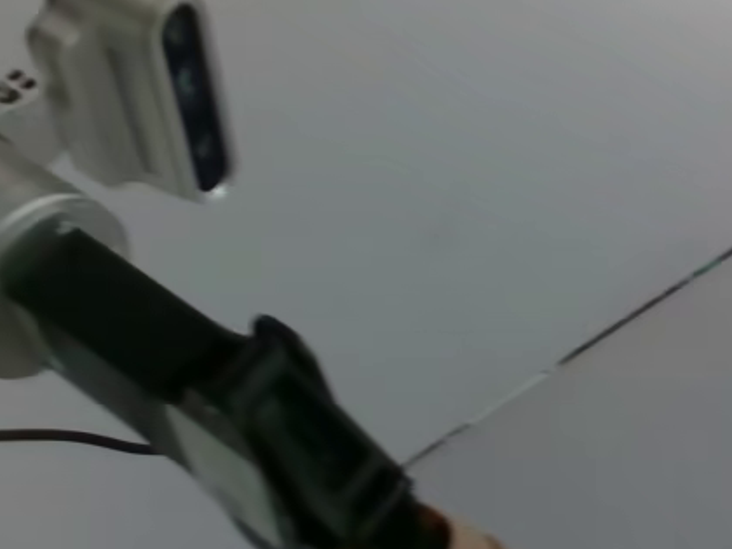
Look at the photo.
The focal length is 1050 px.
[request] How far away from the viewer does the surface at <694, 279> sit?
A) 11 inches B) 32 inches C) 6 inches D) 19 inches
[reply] B
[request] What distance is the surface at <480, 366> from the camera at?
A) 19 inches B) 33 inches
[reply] B
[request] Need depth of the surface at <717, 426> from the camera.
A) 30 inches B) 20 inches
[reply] A
